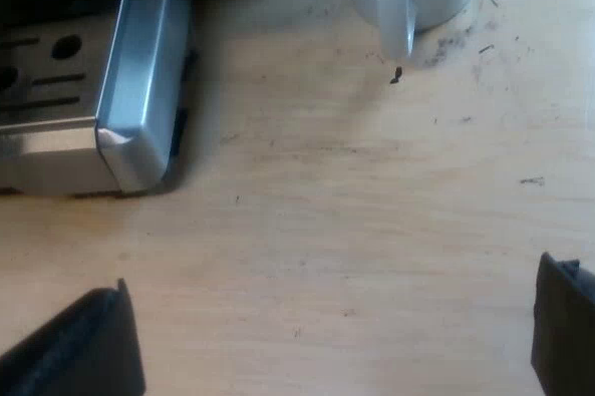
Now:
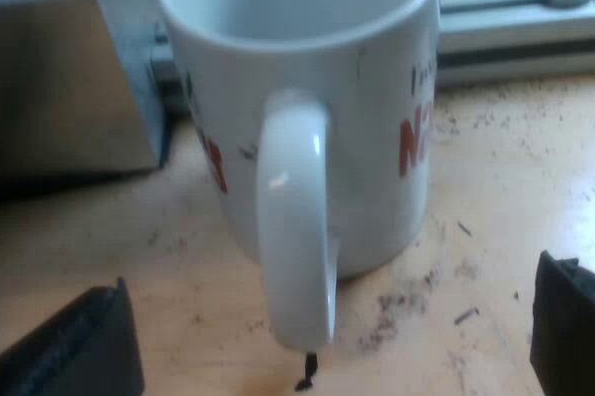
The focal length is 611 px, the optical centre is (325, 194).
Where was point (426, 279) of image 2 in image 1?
[467, 30]
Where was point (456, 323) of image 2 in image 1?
[479, 52]
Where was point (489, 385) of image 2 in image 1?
[491, 81]
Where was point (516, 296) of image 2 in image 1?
[517, 38]
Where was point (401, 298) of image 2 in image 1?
[451, 40]
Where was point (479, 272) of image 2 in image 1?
[498, 26]
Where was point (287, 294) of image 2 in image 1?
[389, 22]
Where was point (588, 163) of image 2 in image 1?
out of view
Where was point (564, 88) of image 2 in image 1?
out of view
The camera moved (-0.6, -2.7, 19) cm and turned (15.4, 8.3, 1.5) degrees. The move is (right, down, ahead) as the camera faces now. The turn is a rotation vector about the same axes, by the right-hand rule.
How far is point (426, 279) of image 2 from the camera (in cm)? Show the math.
In image 1: (467, 30)
Lens distortion: small
With the camera's turn undone = (467, 30) rotated by (-15.4, -8.3, -1.5) degrees = (370, 198)
Disparity in y = 198 - 279 = -81 px
Pixels from centre = 198 - 194 = 4 px
Depth = (focal length · move down - pixels from centre · move ahead) / disparity = (611 · (-2.7) - 4 · 19) / (-81) = (-1649.7 - 76) / (-81) = -1725.7 / (-81) = 21.3 cm
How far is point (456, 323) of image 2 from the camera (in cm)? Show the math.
In image 1: (479, 52)
Lens distortion: small
With the camera's turn undone = (479, 52) rotated by (-15.4, -8.3, -1.5) degrees = (383, 218)
Disparity in y = 218 - 323 = -105 px
Pixels from centre = 218 - 194 = 24 px
Depth = (focal length · move down - pixels from centre · move ahead) / disparity = (611 · (-2.7) - 24 · 19) / (-105) = (-1649.7 - 456) / (-105) = -2105.7 / (-105) = 20.1 cm
